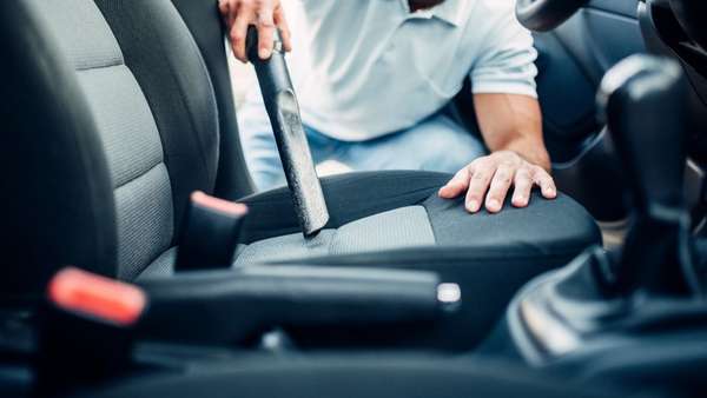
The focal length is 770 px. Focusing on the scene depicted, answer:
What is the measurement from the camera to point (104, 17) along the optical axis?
104cm

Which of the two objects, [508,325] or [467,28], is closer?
[508,325]

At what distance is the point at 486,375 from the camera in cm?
46

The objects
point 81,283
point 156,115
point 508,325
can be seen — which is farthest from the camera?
point 156,115

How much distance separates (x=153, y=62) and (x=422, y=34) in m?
0.48

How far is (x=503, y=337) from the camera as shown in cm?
56

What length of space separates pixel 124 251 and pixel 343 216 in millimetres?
310

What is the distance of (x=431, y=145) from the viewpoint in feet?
4.38

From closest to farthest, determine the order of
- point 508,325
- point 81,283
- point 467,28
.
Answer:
1. point 81,283
2. point 508,325
3. point 467,28

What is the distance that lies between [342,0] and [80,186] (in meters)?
0.82

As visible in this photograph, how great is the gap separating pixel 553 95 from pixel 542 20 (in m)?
0.84

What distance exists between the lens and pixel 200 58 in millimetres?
1163

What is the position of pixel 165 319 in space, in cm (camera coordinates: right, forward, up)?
(-12, 50, -8)

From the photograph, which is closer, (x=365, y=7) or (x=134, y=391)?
(x=134, y=391)

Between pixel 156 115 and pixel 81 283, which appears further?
pixel 156 115

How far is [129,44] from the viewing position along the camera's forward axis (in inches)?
41.6

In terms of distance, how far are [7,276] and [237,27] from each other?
0.59 m

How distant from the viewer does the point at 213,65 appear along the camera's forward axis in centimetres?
123

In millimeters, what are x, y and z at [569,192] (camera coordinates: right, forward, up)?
(464, 1655, 14)

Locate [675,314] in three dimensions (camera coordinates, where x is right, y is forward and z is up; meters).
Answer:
(0.20, 0.47, -0.07)

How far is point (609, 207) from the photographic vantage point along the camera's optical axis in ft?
5.32

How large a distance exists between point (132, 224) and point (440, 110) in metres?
0.64

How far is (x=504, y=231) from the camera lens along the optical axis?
0.81m
